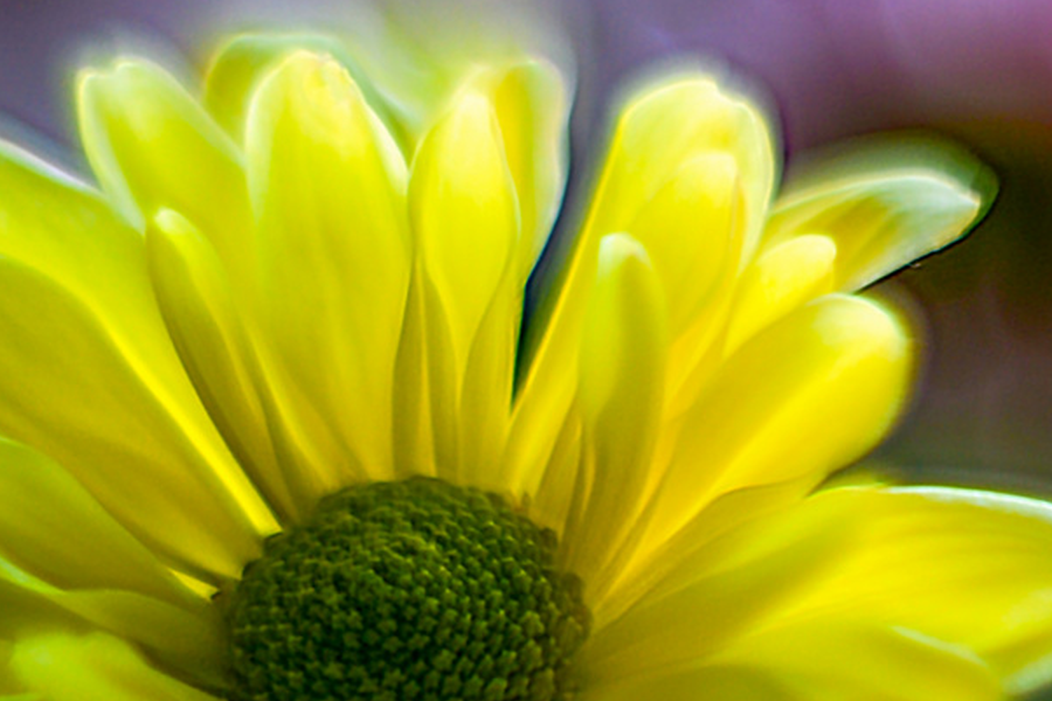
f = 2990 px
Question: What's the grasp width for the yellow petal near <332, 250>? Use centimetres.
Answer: 0.5 centimetres.

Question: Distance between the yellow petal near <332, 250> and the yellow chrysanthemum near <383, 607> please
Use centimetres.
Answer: 1.2 centimetres.

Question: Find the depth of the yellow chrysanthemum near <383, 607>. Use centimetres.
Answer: 9.7 centimetres.

